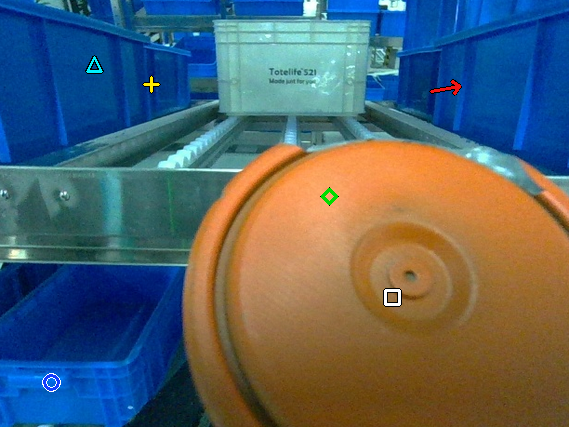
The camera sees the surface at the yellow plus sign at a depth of 86.7 cm.
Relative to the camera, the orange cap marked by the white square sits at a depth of 6.7 cm.
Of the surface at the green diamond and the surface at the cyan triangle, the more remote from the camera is the surface at the cyan triangle.
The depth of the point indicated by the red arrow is 61.5 cm.
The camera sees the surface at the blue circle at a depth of 62.5 cm.
